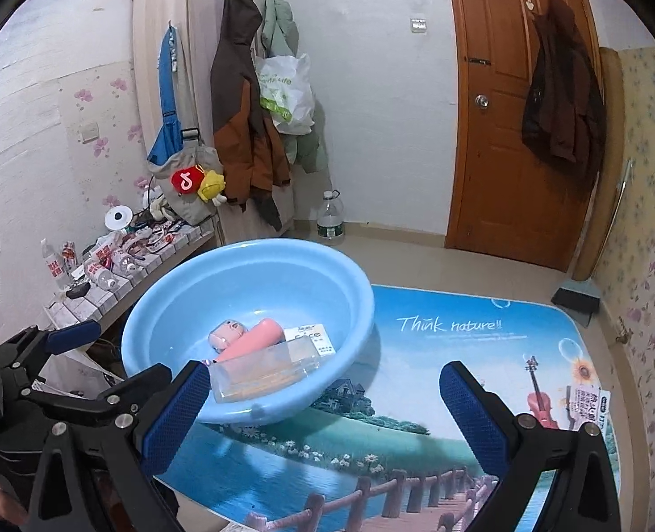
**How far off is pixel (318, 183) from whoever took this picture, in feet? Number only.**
5.5

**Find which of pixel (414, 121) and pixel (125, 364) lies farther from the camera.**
pixel (414, 121)

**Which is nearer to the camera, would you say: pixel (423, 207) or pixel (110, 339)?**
pixel (110, 339)

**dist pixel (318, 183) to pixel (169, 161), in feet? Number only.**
3.2

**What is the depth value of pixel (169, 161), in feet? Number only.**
2.8

